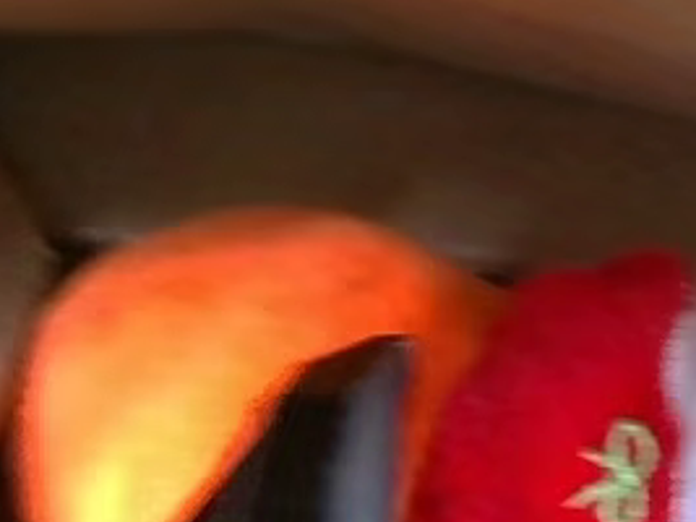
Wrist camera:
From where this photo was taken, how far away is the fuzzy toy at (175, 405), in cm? 11.0 centimeters
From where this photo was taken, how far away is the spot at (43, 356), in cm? 11.6 centimeters
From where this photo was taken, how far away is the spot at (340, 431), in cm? 8.0 centimeters
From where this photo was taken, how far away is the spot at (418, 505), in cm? 9.7 centimeters
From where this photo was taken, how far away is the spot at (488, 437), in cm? 9.9 centimeters
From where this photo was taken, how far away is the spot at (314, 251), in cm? 12.1 centimeters
